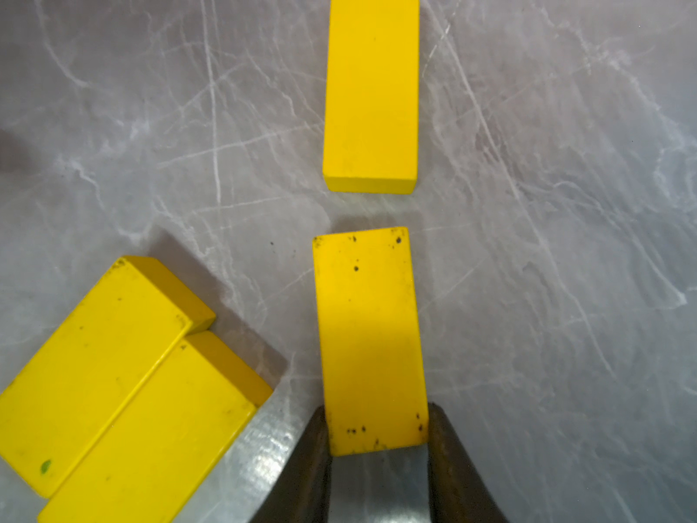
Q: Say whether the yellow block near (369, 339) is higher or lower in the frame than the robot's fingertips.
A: higher
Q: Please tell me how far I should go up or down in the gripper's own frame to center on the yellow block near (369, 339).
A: up 1.1 inches
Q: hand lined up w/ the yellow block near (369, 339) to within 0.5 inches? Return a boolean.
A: false
